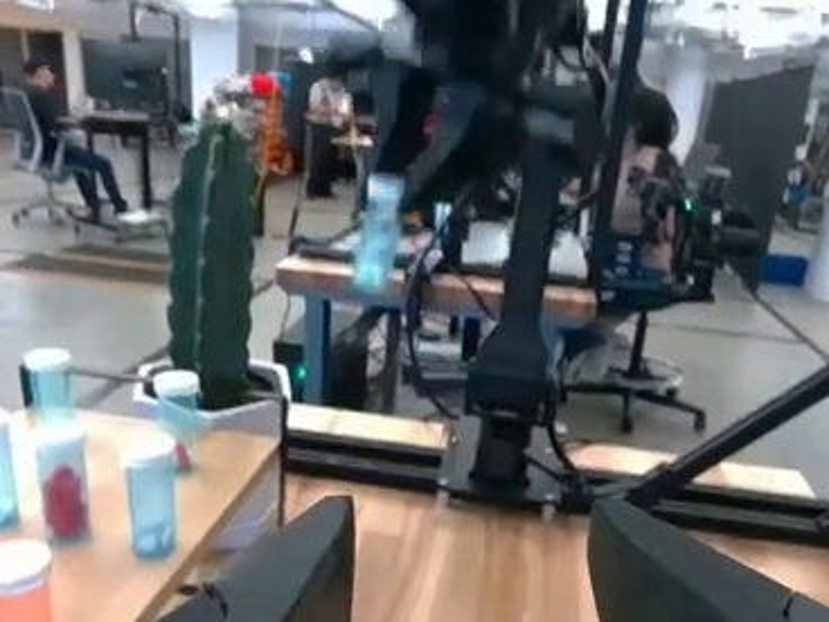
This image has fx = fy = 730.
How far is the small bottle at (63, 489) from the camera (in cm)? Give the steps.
Physical size ≈ 6.3 cm
Opposite edges: (58, 424), (67, 541)
Size in pixels = √((67 − 58)² + (541 − 424)²) = 117 px
Depth = focal length × physical size ÷ size in pixels = 730 × 6.3 ÷ 117 = 39.3 cm
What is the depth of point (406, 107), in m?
0.42
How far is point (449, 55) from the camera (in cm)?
41.1
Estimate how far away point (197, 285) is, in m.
0.58
